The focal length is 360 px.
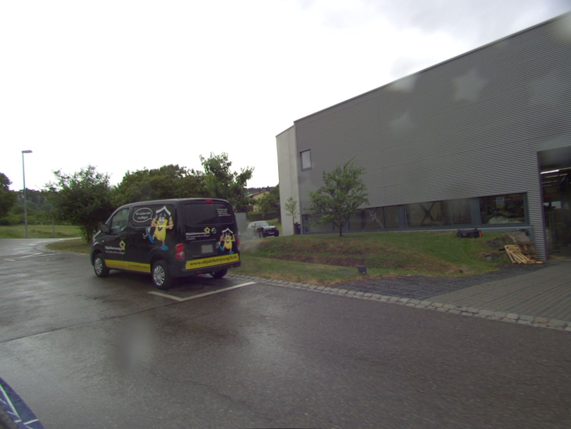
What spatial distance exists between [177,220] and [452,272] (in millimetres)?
7263

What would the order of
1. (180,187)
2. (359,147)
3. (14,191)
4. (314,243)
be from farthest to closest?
1. (14,191)
2. (359,147)
3. (314,243)
4. (180,187)

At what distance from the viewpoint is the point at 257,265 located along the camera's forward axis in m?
9.97

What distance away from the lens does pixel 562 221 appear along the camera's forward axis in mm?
21783

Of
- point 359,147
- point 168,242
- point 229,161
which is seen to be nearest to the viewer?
point 168,242

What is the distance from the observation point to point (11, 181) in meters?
37.0

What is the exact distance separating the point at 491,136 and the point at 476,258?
653cm

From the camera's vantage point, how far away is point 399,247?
14343 millimetres

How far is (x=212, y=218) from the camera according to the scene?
7504mm

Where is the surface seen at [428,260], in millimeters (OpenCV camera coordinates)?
(5145, 1599, 12810)

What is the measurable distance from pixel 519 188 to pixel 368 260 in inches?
297

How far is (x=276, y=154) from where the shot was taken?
31.6 meters

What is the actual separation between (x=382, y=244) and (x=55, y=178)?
16.2 m

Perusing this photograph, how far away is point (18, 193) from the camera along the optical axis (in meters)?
37.0

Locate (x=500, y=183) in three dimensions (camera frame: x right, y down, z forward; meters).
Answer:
(9.64, -1.34, 15.96)

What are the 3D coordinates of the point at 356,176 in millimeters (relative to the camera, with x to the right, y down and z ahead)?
(3497, -1832, 17467)

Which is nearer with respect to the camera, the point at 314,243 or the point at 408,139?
the point at 314,243

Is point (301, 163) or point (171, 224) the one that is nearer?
point (171, 224)

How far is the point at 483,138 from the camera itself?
1646cm

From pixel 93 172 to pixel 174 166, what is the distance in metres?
5.51

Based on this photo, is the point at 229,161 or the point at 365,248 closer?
the point at 229,161

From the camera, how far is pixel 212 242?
24.4 ft

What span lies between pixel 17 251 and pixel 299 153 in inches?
686
